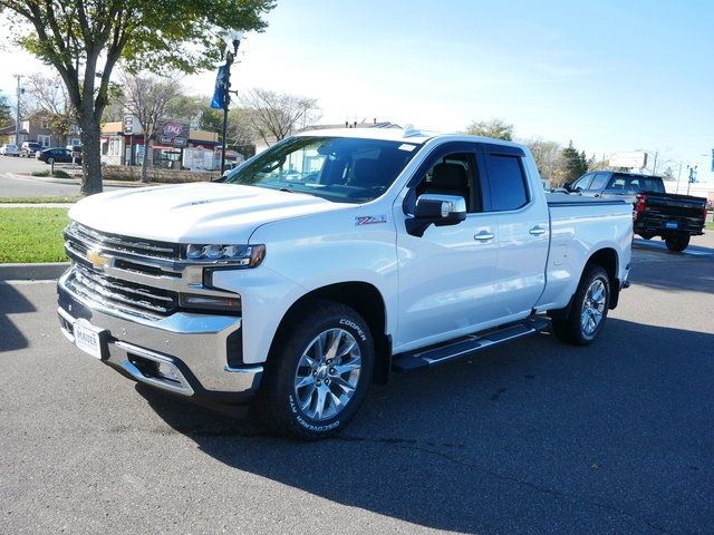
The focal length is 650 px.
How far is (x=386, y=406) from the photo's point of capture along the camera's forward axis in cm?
470

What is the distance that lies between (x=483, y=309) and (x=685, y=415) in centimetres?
172

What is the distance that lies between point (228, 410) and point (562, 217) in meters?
3.77

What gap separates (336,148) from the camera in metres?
5.05

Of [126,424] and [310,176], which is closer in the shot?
[126,424]

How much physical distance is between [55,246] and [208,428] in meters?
6.50

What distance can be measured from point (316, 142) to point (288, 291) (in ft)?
6.71

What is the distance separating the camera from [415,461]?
151 inches

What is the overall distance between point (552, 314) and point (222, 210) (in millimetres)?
4078

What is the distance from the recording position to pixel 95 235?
3.85 meters

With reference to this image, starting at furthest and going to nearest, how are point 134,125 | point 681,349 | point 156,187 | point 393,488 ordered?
point 134,125 > point 681,349 > point 156,187 > point 393,488

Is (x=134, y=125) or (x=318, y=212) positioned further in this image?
(x=134, y=125)

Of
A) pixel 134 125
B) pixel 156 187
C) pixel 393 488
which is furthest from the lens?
pixel 134 125

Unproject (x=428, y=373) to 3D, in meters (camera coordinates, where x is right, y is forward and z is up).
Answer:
(0.62, 5.55, -0.91)

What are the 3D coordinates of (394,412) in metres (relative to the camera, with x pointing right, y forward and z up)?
(0.26, 4.58, -1.03)

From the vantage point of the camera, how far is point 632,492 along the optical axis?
3650 mm

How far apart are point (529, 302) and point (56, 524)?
414 centimetres

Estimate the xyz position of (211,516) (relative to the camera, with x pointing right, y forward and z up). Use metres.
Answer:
(-0.70, 3.11, -1.20)

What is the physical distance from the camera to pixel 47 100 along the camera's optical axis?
5966 centimetres

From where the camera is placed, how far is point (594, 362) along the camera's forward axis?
6.25m

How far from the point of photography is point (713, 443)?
175 inches

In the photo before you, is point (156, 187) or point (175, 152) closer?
point (156, 187)

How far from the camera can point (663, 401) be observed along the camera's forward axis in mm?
5238
